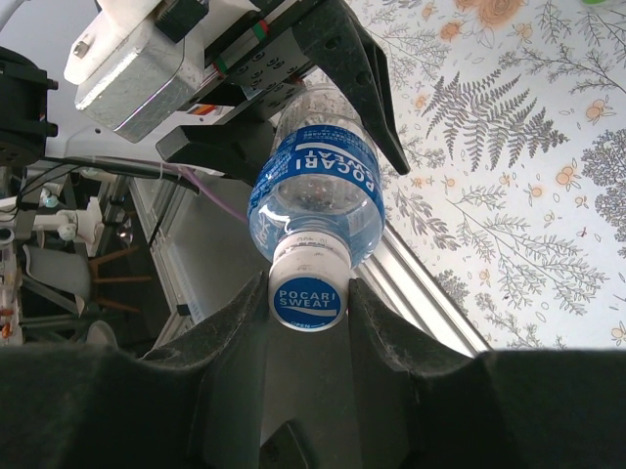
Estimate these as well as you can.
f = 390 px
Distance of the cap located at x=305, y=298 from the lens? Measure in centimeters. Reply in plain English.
The scene depth at the cap located at x=305, y=298 is 13.7cm.

